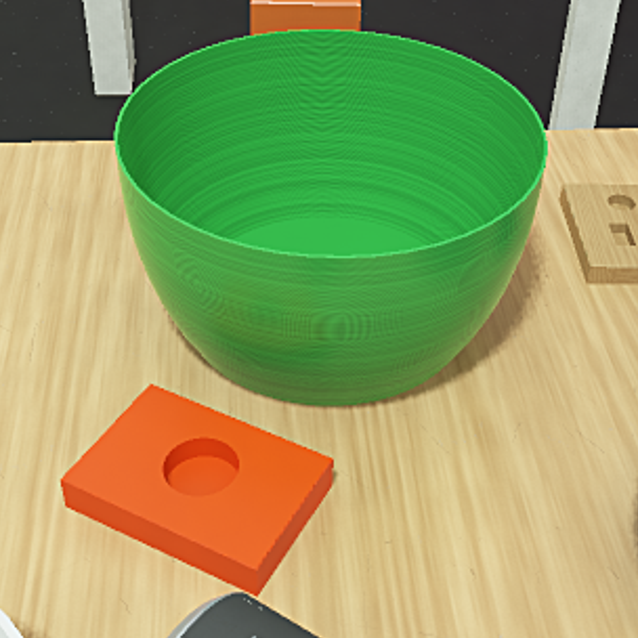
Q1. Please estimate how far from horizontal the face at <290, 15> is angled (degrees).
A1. about 89°

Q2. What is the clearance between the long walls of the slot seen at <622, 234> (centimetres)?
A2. about 1.0 cm

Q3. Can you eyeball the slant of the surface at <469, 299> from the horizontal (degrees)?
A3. about 82°

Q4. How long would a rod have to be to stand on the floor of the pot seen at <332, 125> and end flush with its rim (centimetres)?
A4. about 9.9 cm

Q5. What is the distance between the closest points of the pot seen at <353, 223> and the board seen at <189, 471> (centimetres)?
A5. about 2.1 cm

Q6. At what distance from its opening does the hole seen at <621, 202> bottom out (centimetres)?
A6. about 0.6 cm

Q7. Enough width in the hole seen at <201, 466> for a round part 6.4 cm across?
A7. no

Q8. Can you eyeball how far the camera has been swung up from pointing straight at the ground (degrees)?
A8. about 49°

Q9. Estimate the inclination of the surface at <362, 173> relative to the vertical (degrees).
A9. about 21°

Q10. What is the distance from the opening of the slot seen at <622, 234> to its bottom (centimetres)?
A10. about 0.7 cm

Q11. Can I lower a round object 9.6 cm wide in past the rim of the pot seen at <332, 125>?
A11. yes

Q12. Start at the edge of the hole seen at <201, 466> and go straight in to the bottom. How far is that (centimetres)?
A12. about 1.1 cm

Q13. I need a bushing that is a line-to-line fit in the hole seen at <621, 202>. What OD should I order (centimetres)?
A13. about 1.5 cm

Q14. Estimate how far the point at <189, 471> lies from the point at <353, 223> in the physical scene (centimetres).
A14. about 19.0 cm

